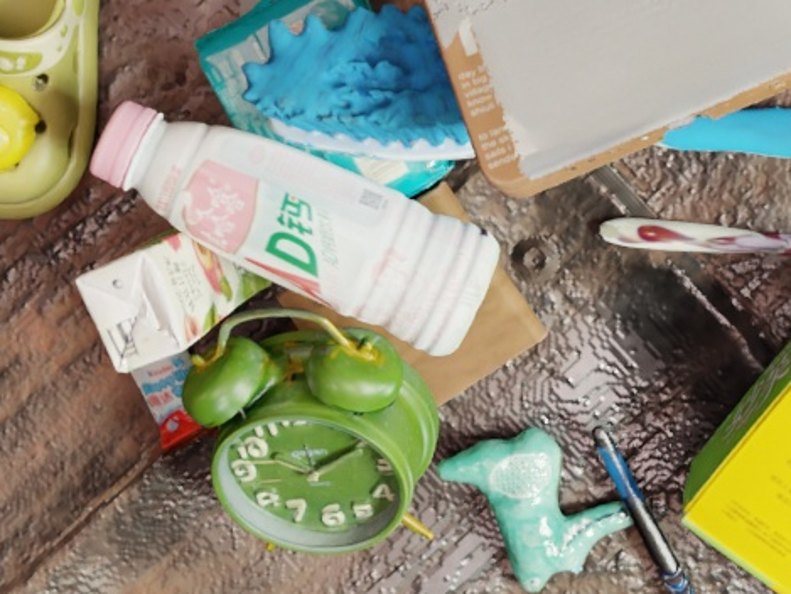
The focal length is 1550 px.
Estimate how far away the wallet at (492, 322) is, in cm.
83.6
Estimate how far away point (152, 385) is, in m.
0.822
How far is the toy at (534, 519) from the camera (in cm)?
83.6
